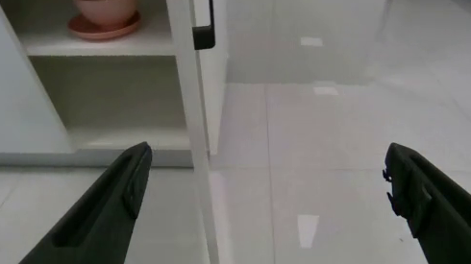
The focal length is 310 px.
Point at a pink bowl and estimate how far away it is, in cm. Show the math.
Location: (107, 5)
Edges: (78, 8), (136, 8)
Size in the image = 136 - 78 = 58 px
Physical size ≈ 12.4 cm
Distance = focal length × physical size / size in the image = 310 × 12.4 / 58 = 66.3 cm
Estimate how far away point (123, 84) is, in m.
1.057
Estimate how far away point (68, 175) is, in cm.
95.6
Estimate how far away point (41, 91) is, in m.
0.740
